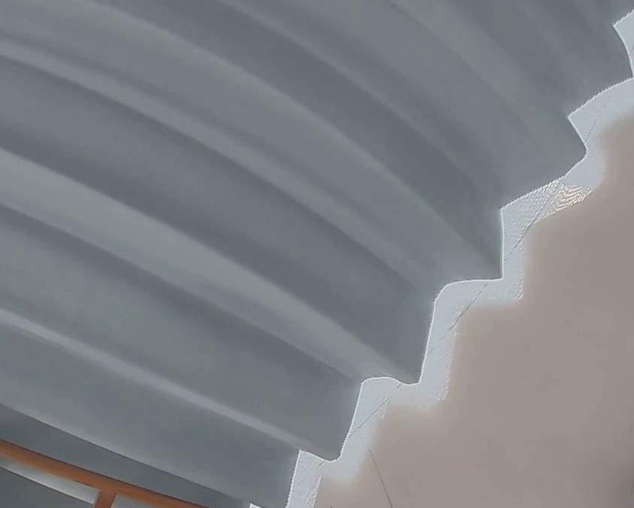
The spot at pixel (203, 252): less than 36cm from camera? Answer in JSON. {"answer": false}
Tell me how far into the scene the spot at pixel (500, 154) sits, measured from the camera. (in centimeters) No need to be exact. Answer in JSON. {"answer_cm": 61}
What's the camera's distance to the spot at pixel (17, 293)? (in centimeters) No need to be exact. Answer in JSON. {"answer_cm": 44}
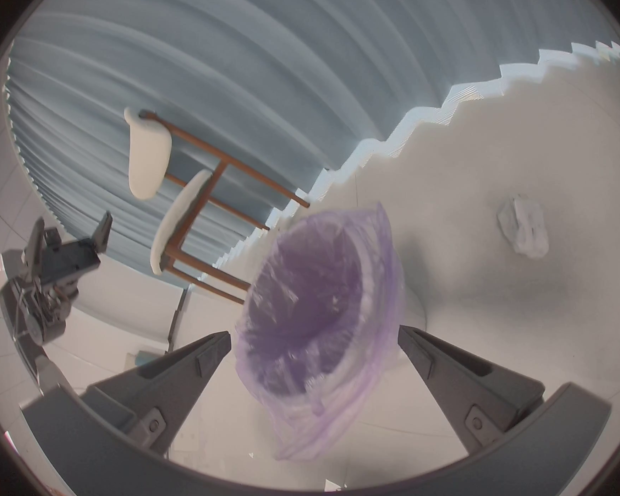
The spot at pixel (408, 111): less than 22cm from camera? Answer in JSON. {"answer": false}
Tell me how far into the scene the spot at pixel (472, 239) sits, measured from the camera. (in centimeters) No need to be exact. Answer in JSON. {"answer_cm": 27}
What's the camera's distance to the spot at pixel (356, 89)? (in centimeters) No need to be exact. Answer in JSON. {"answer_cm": 41}
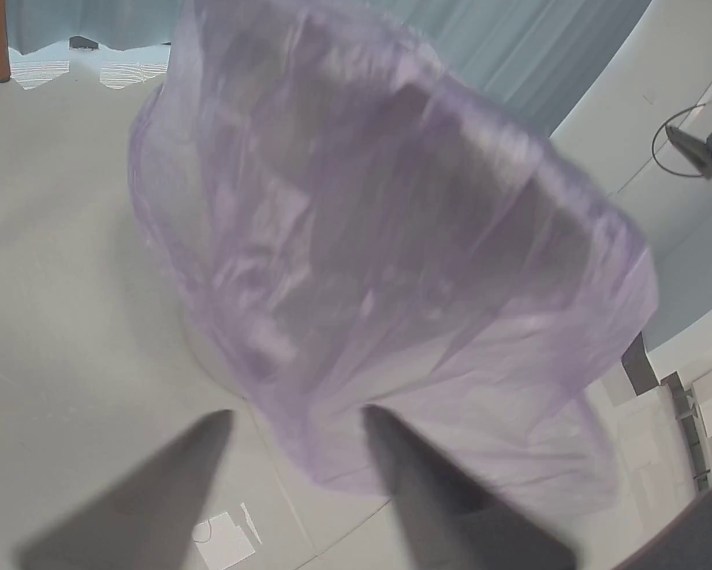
The spot at pixel (86, 300): less than 8.3cm from camera? Answer in JSON. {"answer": false}
Tell me how far into the scene the spot at pixel (111, 404) sits, measured from the camera. (in centimeters) No need to be exact. Answer in JSON. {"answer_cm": 17}
What's the camera's distance to the spot at pixel (421, 24)? (in centimeters) No need to be exact. Answer in JSON. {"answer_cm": 69}
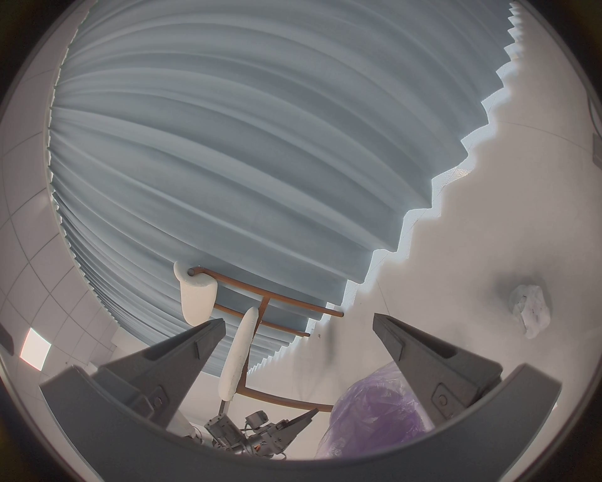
The spot at pixel (250, 220): less than 35cm from camera? Answer in JSON. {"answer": false}
Tell me how far into the scene the spot at pixel (390, 204) sits, measured from the camera. (in centimeters) No need to be exact. Answer in JSON. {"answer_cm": 57}
What's the camera's distance to the spot at pixel (300, 301)? (in centimeters) No need to be exact. Answer in JSON. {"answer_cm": 72}
